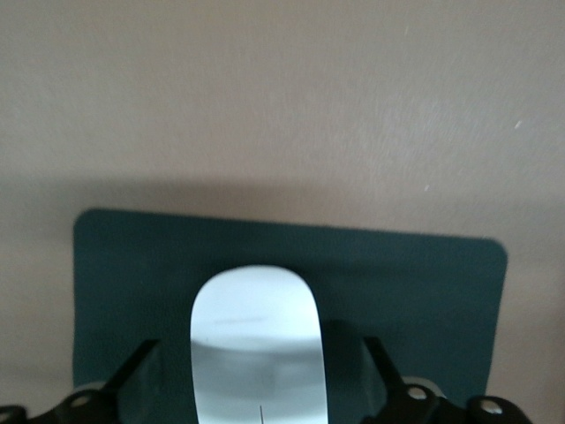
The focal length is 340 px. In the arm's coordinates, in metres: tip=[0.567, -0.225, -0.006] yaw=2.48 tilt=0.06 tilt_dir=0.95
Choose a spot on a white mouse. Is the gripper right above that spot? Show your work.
White mouse: at (256, 335)
Going straight down, the gripper lands at: (263, 345)
Error right in the image ≈ -0.002 m
Error up in the image ≈ 0.012 m
Image right, in the arm's axes = (cos(yaw), sin(yaw)) = (cos(2.48), sin(2.48)) = (-0.789, 0.614)
Image up, in the arm's axes = (-sin(yaw), cos(yaw)) = (-0.614, -0.789)
Move = error right · image right + error up · image up = -0.002 · (-0.789, 0.614) + 0.012 · (-0.614, -0.789) = (-0.006, -0.011) m
New position = tip + move = (0.567, -0.225) + (-0.006, -0.011) = (0.561, -0.236) m
Distance to move = √((-0.006)² + (-0.011)²) = 0.013 m
Lined up (within 0.02 m)? 0.013 < 0.02, so yes
